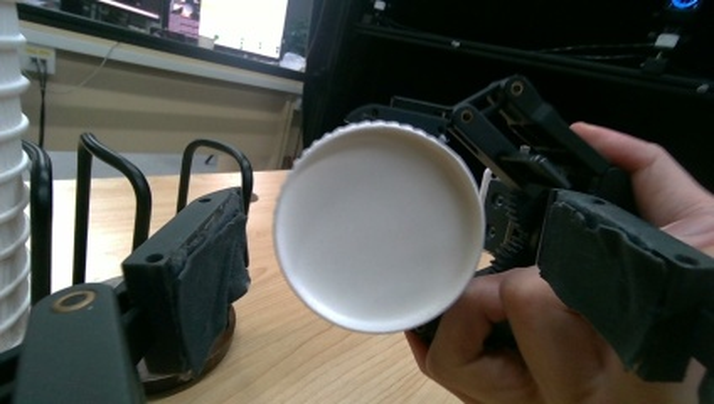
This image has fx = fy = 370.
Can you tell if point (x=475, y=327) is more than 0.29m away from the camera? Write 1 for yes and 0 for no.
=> 0
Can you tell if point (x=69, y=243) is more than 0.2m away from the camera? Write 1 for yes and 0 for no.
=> 1
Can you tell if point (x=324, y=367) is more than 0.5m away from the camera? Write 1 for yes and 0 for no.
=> 0
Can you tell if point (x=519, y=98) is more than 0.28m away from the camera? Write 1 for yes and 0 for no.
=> 0
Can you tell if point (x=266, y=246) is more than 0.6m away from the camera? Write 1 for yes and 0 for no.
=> 0
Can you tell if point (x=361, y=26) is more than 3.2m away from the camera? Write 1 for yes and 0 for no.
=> 0
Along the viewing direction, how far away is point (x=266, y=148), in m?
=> 1.978m, roughly.
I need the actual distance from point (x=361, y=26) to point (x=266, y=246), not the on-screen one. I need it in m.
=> ~1.141m
